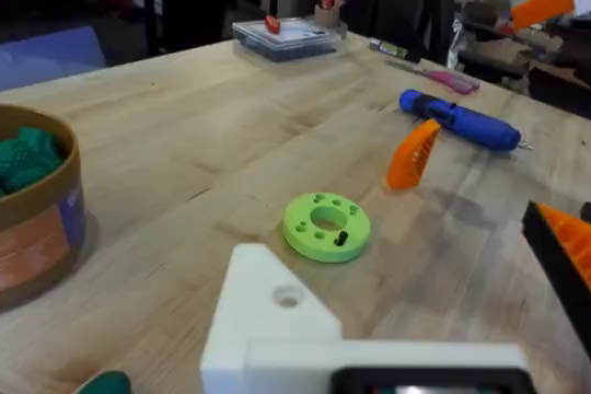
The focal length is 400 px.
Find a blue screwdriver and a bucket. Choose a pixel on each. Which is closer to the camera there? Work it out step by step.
Blue screwdriver: pixel (475, 126), depth ≈ 62.4 cm
Bucket: pixel (37, 213), depth ≈ 25.6 cm
Comparison: 25.6 < 62.4
Answer: bucket
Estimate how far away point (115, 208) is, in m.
0.382
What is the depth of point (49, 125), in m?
0.308
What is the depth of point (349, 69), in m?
0.810
